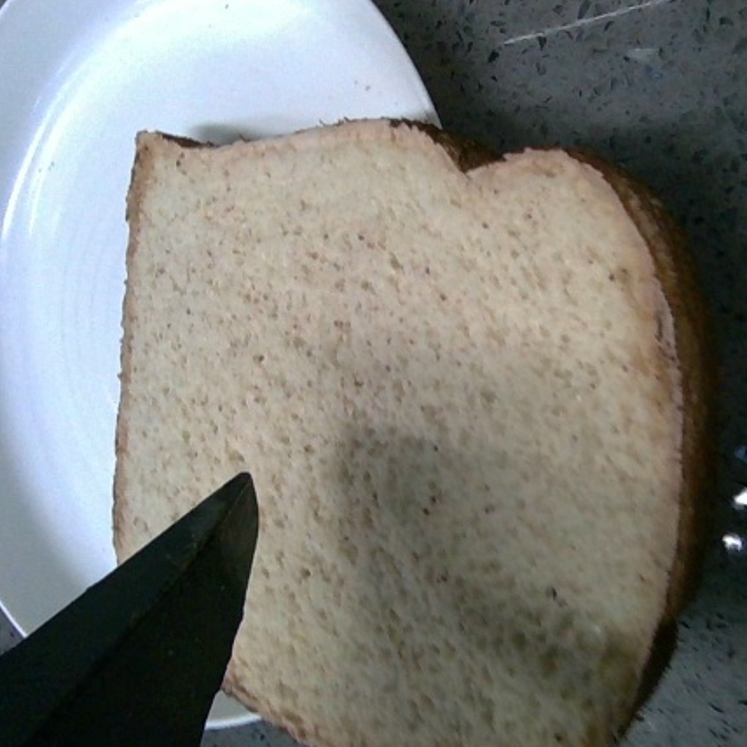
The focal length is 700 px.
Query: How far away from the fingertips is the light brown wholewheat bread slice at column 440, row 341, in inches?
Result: Around 1.0 in, I'd say.
